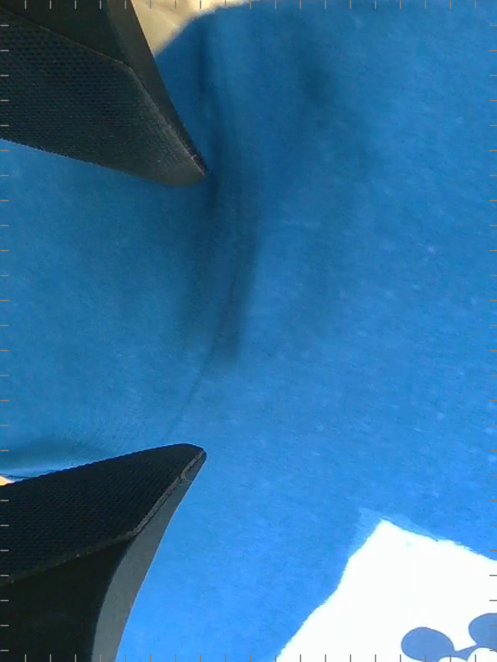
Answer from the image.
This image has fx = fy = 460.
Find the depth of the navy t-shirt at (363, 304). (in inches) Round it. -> The estimated depth of the navy t-shirt at (363, 304) from the camera is 6 inches.
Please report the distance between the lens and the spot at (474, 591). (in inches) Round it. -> The distance from the camera to the spot at (474, 591) comes out to 8 inches.
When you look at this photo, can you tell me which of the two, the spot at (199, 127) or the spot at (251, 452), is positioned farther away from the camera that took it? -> Depth comparison of the spot at (199, 127) and the spot at (251, 452): the farther is the spot at (251, 452).
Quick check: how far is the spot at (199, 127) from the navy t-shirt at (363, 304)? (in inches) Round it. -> A string stretched from the spot at (199, 127) to the navy t-shirt at (363, 304) would measure 3 inches.
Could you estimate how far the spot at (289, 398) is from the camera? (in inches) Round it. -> The photo places the spot at (289, 398) at a depth of 7 inches.
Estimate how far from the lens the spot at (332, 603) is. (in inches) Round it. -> The photo places the spot at (332, 603) at a depth of 9 inches.
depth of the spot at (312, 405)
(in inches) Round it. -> The spot at (312, 405) has a depth from the camera of 7 inches.
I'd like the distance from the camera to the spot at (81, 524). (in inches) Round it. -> From the viewpoint of this photo, the spot at (81, 524) is 4 inches away.
